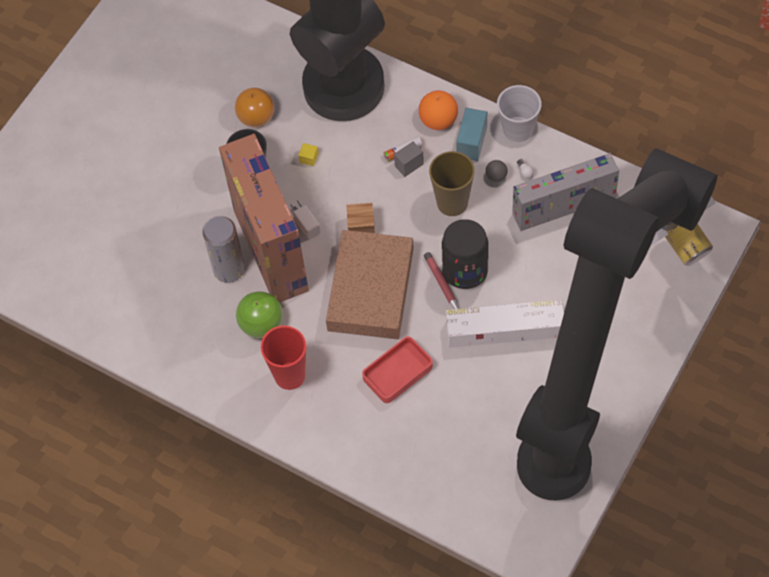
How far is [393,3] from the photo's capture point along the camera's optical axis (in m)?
4.220

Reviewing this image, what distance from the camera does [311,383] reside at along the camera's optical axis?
9.153 feet

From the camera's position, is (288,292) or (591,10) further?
(591,10)

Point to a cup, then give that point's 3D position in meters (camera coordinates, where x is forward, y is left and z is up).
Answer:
(285, 356), at (2.787, 0.155, -0.106)

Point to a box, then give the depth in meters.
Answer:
(504,323), 2.778 meters

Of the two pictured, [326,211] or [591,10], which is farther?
[591,10]

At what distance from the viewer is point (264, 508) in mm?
3650

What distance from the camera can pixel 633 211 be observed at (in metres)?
2.236

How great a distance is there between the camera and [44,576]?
3.604 m

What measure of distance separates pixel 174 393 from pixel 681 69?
178.3 centimetres

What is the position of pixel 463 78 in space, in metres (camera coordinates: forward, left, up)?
(4.114, -0.182, 0.485)

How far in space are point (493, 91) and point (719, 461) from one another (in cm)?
101.6

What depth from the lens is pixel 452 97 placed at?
2.963m

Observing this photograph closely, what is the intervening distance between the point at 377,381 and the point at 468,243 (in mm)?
258

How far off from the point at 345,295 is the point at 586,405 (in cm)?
49.1

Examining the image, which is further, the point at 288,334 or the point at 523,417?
the point at 288,334

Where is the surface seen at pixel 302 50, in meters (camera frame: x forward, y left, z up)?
(2.899, 0.134, 0.386)

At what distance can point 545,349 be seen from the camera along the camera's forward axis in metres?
2.799

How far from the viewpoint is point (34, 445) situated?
373.8 centimetres
